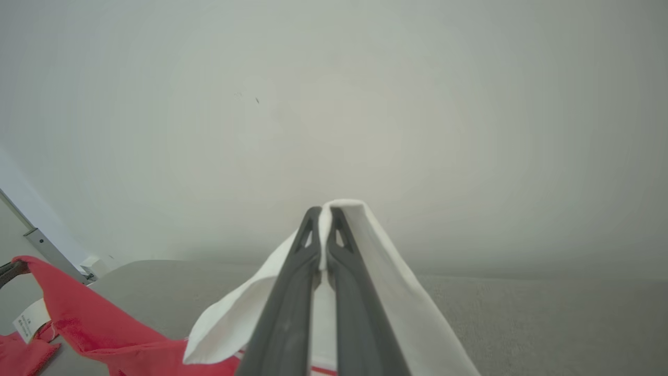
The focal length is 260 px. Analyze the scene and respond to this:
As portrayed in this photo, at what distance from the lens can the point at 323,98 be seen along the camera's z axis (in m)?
0.382

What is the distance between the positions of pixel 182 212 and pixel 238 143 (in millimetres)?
280

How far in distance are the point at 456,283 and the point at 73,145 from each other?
90.3 cm

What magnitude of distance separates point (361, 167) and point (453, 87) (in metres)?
0.170

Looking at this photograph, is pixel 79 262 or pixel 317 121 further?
pixel 79 262

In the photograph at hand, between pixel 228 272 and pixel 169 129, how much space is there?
0.309 meters

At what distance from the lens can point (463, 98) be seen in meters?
0.328

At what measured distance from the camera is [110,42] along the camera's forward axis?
0.448m

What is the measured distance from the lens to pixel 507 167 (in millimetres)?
352

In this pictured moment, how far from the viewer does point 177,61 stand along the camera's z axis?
1.401ft

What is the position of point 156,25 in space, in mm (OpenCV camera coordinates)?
(-291, -264, 408)

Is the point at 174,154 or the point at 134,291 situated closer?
the point at 134,291

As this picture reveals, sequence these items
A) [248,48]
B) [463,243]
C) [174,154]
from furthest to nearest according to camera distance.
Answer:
[174,154], [463,243], [248,48]

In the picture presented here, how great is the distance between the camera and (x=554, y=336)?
9.26 inches

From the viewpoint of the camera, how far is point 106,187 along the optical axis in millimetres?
665

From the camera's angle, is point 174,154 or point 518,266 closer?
point 518,266

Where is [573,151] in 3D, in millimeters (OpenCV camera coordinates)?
(308, -45, 317)

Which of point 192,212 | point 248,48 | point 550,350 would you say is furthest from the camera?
point 192,212

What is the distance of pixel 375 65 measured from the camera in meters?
0.340

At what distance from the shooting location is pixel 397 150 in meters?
0.386

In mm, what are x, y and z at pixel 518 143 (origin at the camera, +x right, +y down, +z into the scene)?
(245, -57, 333)

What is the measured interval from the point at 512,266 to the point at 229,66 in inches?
22.40

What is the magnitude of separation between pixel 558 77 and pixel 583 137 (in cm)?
8.4
